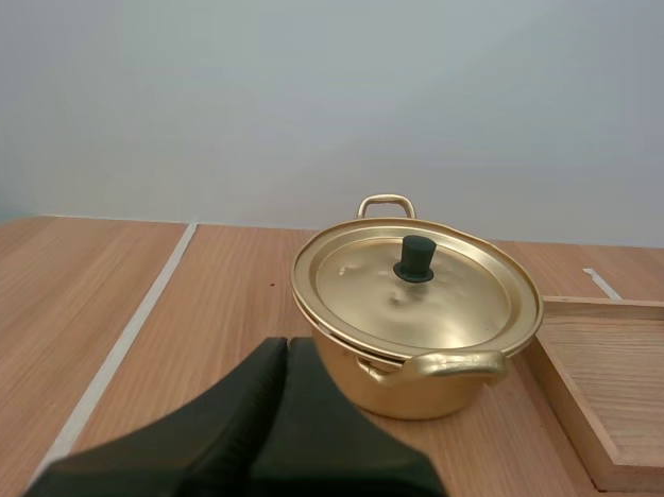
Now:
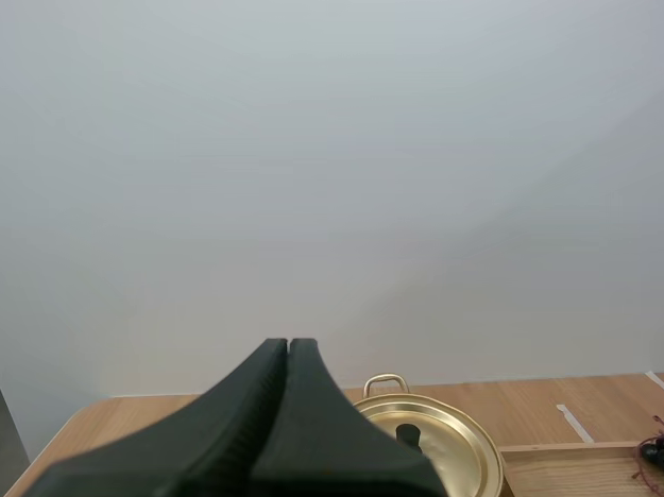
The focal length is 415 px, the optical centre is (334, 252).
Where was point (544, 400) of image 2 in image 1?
[568, 263]
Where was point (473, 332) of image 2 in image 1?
[498, 174]
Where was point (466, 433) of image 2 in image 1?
[491, 264]
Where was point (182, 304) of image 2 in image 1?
[128, 91]
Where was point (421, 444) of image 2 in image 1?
[433, 266]
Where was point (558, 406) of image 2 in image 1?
[585, 269]
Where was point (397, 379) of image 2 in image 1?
[403, 202]
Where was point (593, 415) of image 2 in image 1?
[626, 281]
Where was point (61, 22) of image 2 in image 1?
out of view
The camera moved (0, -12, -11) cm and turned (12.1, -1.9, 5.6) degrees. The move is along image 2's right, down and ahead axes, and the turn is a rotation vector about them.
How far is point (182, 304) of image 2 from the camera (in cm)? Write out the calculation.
Match in image 1: (128, 91)
Lens distortion: small
Without the rotation = (128, 91) rotated by (-12.1, 1.9, -5.6) degrees = (145, 205)
Parallax in y = 205 - 304 = -99 px
Pixels from centre = 205 - 252 = -47 px
Depth = (focal length * move down - pixels from centre * move ahead) / parallax = (415 * (-12) - (-47) * (-11)) / (-99) = (-4980 - 517) / (-99) = -5497 / (-99) = 55.5 cm
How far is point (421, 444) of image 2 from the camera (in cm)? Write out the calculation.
Match in image 1: (433, 266)
Lens distortion: small
Without the rotation = (433, 266) rotated by (-12.1, 1.9, -5.6) degrees = (456, 345)
Parallax in y = 345 - 444 = -99 px
Pixels from centre = 345 - 252 = 93 px
Depth = (focal length * move down - pixels from centre * move ahead) / parallax = (415 * (-12) - 93 * (-11)) / (-99) = (-4980 - (-1023)) / (-99) = -3957 / (-99) = 40.0 cm
